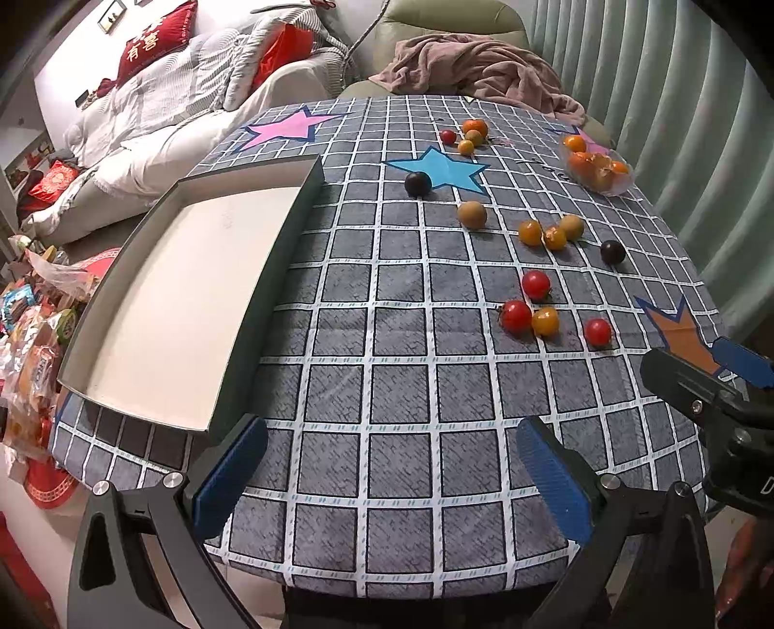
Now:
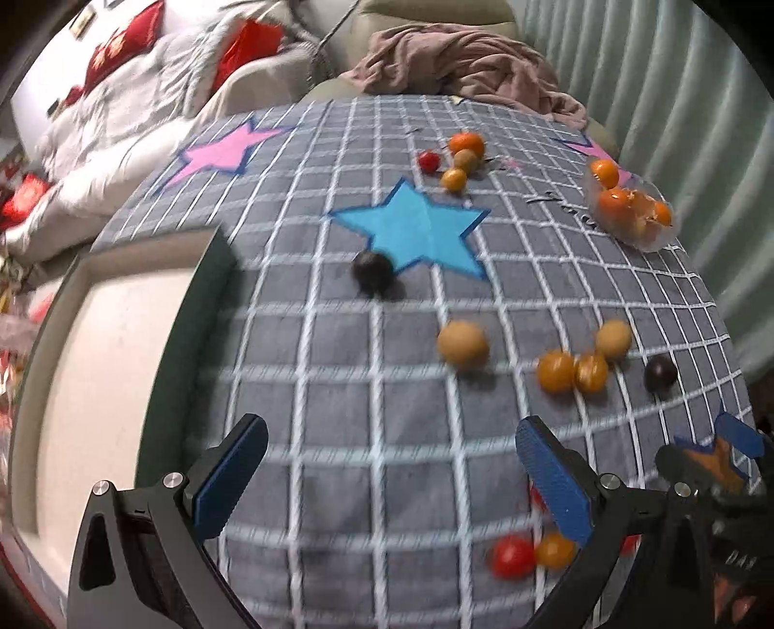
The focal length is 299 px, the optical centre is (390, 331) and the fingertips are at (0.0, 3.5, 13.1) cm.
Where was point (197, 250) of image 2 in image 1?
[296, 173]
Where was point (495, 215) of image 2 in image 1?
[493, 167]
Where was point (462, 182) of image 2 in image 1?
[471, 149]
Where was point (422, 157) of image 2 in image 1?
[443, 134]
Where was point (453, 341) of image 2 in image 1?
[466, 208]
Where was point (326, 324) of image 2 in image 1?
[390, 207]
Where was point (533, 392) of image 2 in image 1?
[518, 245]
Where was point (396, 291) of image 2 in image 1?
[431, 197]
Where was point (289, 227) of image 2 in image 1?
[358, 167]
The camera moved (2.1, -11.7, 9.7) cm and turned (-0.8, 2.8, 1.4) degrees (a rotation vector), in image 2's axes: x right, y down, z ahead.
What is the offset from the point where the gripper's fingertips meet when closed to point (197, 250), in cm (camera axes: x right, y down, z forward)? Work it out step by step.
In image 1: (296, 173)
Lens distortion: too large to triangulate
Estimated depth ≈ 18.3 cm
Right of the camera ≈ -14.4 cm
Down from the camera ≈ -6.0 cm
Offset = (right, down, depth) - fingertips = (-14.4, -6.0, 18.3) - (0.0, 3.5, 13.1) = (-14.4, -9.5, 5.2) cm
Would closing now pinch that exact spot? no
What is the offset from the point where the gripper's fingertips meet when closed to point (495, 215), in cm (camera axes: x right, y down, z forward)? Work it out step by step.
In image 1: (493, 167)
Lens distortion: too large to triangulate
Estimated depth ≈ 22.7 cm
Right of the camera ≈ 8.8 cm
Down from the camera ≈ -9.7 cm
Offset = (right, down, depth) - fingertips = (8.8, -9.7, 22.7) - (0.0, 3.5, 13.1) = (8.8, -13.2, 9.6) cm
Would closing now pinch that exact spot? no
